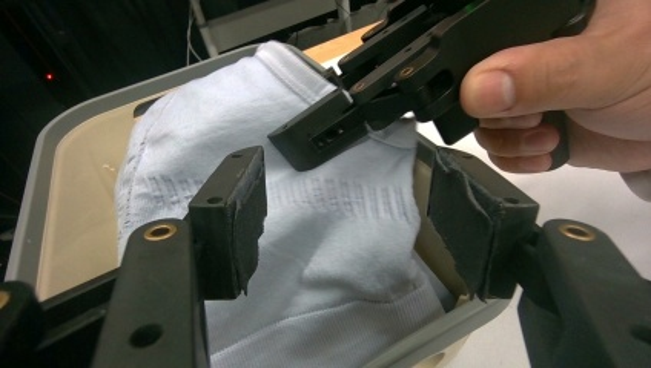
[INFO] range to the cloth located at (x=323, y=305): 15.9 centimeters
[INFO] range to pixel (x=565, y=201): 23.9 centimeters
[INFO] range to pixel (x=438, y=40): 11.9 centimeters
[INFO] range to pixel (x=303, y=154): 15.3 centimeters
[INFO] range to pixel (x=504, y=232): 7.6 centimeters
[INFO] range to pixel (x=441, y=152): 10.4 centimeters
